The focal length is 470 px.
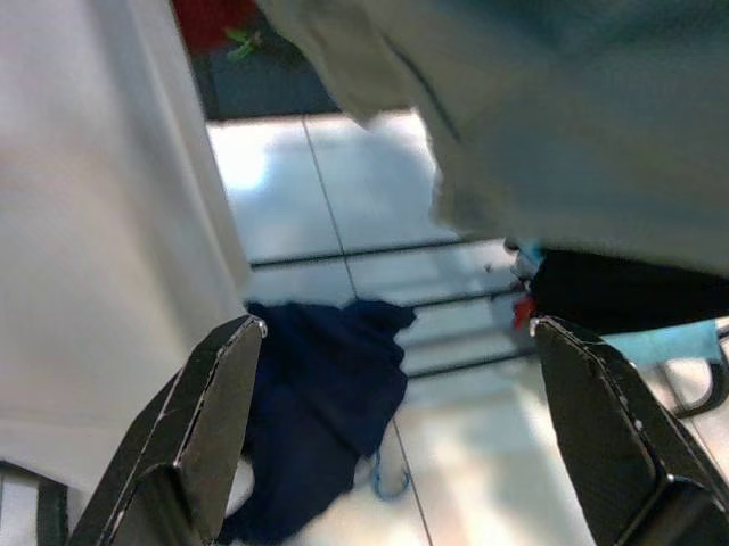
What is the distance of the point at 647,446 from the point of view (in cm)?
6.8

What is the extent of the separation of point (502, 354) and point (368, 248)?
1.063ft

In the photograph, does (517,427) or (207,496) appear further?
(517,427)

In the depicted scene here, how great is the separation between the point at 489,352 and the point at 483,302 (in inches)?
3.96

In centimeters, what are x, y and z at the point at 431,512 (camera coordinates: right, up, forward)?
(9.9, -37.2, 70.9)

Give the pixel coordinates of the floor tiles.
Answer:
(376, 240)

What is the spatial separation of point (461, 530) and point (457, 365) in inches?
10.30

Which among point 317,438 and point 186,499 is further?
point 317,438

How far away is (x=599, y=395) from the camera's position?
8.1 cm

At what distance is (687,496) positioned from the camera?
0.209ft

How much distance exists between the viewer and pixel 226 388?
8.6cm

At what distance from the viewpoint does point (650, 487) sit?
0.220 feet

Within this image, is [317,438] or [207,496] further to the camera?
[317,438]

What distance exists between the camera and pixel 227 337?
92 mm

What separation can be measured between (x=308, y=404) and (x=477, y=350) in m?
0.356

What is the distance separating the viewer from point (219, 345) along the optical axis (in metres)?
0.088

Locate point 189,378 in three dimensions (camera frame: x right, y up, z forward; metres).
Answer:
(-0.031, -0.019, 0.080)

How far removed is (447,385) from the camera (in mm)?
821
